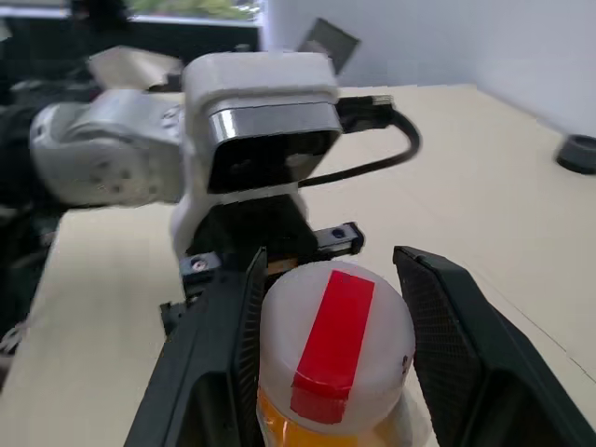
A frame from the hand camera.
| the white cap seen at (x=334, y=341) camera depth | 8.1 cm. |
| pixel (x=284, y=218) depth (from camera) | 14.8 cm. |
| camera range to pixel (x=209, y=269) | 12.5 cm. |
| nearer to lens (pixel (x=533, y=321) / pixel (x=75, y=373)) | Pixel (x=75, y=373). |
